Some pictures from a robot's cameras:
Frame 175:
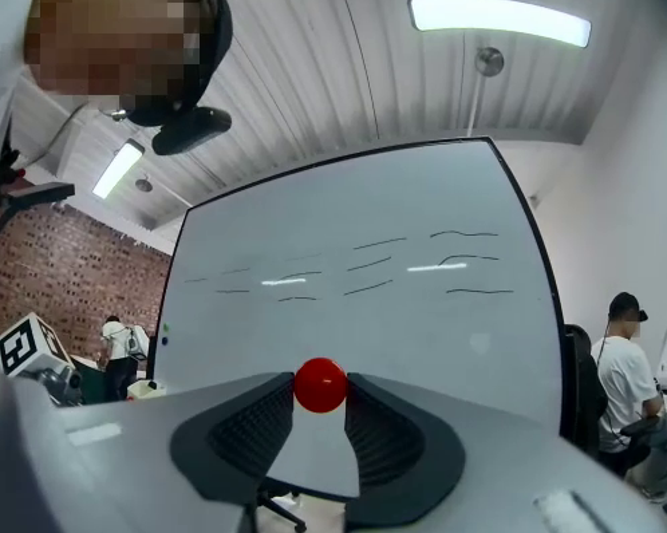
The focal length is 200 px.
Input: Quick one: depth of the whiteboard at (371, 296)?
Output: Measured from the camera, the whiteboard at (371, 296) is 44.4 centimeters away.
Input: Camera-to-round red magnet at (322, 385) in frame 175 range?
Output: The estimated depth of the round red magnet at (322, 385) in frame 175 from the camera is 9.5 centimeters.
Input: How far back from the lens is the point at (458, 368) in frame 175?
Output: The distance from the camera to the point at (458, 368) in frame 175 comes out to 34.2 centimeters.
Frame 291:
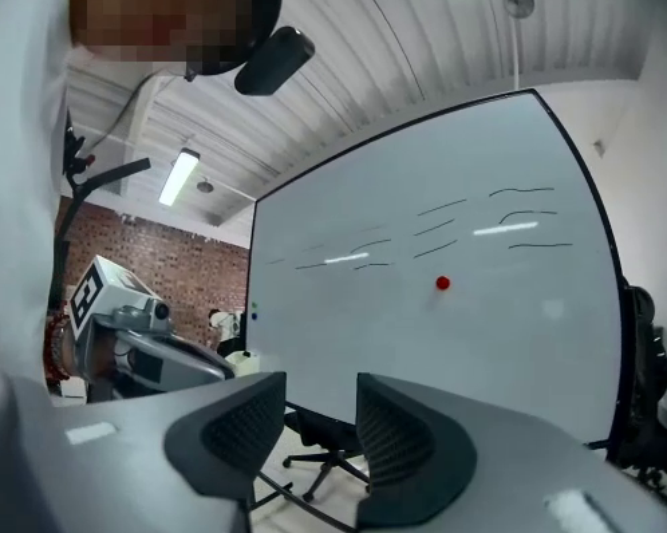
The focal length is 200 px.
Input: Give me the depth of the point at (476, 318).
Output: Measured from the camera, the point at (476, 318) is 39.4 centimeters away.
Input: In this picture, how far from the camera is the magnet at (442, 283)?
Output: The depth of the magnet at (442, 283) is 45.2 centimeters.
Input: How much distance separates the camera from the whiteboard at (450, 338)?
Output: Judging by eye, the whiteboard at (450, 338) is 41.5 centimeters from the camera.
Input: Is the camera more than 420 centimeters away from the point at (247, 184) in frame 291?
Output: no
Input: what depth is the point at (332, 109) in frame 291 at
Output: From where the picture was taken, the point at (332, 109) in frame 291 is about 169.9 centimeters away.
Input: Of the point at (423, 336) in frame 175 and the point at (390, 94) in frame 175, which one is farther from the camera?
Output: Comparing the point at (390, 94) in frame 175 with the point at (423, 336) in frame 175, the object at greater depth is the point at (390, 94) in frame 175.
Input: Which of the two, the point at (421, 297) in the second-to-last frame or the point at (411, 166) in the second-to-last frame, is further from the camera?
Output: Of the two, the point at (421, 297) in the second-to-last frame and the point at (411, 166) in the second-to-last frame, the farther is the point at (411, 166) in the second-to-last frame.
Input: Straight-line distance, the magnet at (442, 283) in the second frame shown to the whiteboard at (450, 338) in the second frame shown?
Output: Measured point to point, the magnet at (442, 283) in the second frame shown and the whiteboard at (450, 338) in the second frame shown are 12.8 centimeters apart.
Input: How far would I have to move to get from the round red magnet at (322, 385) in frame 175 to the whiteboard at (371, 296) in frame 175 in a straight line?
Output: The Euclidean distance from the round red magnet at (322, 385) in frame 175 to the whiteboard at (371, 296) in frame 175 measures 36.1 centimeters.
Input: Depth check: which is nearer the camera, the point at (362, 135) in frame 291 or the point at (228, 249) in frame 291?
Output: Of the point at (362, 135) in frame 291 and the point at (228, 249) in frame 291, the one in front from the camera's view is the point at (362, 135) in frame 291.
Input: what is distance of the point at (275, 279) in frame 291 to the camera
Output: The range from the camera to the point at (275, 279) in frame 291 is 80.1 centimeters.
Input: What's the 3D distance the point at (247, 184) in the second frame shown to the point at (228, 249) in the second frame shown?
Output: The distance from the point at (247, 184) in the second frame shown to the point at (228, 249) in the second frame shown is 153.4 centimeters.
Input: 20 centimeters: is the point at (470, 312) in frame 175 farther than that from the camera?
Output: yes
